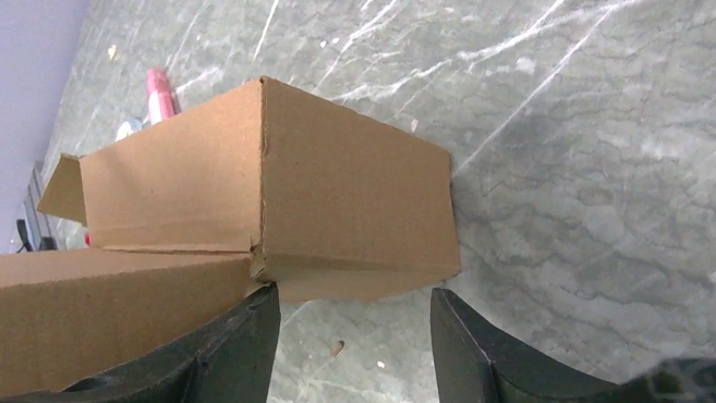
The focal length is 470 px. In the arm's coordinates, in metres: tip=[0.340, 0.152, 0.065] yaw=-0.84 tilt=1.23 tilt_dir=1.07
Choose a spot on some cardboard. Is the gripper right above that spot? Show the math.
Cardboard: pixel (270, 176)
Spot straight below the gripper: (453, 308)
Error right in the image ≈ 0.000 m
Error up in the image ≈ 0.033 m
Image right, in the arm's axes = (cos(yaw), sin(yaw)) = (cos(-0.84), sin(-0.84)) = (0.667, -0.745)
Image up, in the arm's axes = (-sin(yaw), cos(yaw)) = (0.745, 0.667)
Move = error right · image right + error up · image up = 0.000 · (0.667, -0.745) + 0.033 · (0.745, 0.667) = (0.025, 0.022) m
Goal = tip + move = (0.340, 0.152) + (0.025, 0.022) = (0.365, 0.174) m
Length of the move = √(0.025² + 0.022²) = 0.033 m
Lined up (within 0.02 m)? 0.033 ≥ 0.02, so no
